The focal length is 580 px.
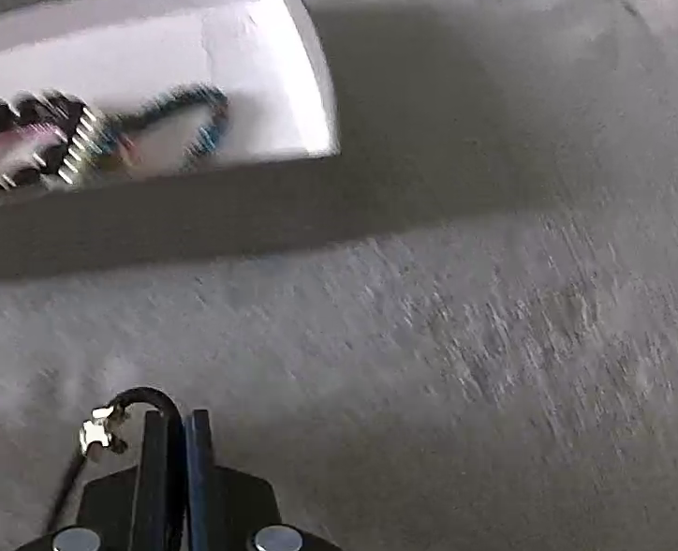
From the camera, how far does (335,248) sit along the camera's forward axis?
18.0 cm

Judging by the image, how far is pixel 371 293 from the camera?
0.554 feet

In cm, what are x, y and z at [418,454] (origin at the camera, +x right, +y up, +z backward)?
(2.1, -4.3, -13.7)

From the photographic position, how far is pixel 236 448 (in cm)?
13.5

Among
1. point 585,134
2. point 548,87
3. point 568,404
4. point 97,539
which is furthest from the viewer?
point 548,87

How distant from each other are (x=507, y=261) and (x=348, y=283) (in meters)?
0.05

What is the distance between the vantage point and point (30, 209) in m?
0.14

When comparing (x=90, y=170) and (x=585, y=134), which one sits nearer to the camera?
(x=90, y=170)

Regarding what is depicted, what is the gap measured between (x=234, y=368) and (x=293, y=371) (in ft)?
0.05

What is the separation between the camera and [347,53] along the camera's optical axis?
0.27 meters

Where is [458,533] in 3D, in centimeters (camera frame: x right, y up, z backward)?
(3.1, -5.8, -12.3)

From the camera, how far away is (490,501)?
12.9 centimetres

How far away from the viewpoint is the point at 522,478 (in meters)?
0.13

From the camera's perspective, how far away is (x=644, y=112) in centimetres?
24.4

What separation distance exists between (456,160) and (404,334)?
0.08m

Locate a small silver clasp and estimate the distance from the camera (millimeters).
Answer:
(98, 432), 120 millimeters

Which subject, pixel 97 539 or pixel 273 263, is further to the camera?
pixel 273 263
